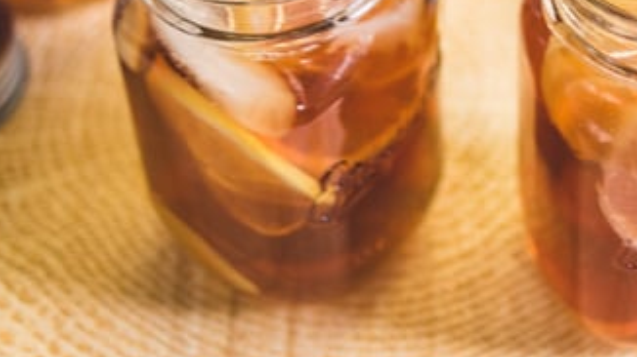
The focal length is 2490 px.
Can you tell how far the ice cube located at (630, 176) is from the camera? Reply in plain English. 67.4 cm from the camera.
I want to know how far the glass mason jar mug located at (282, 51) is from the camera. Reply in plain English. I'd estimate 68.9 cm.
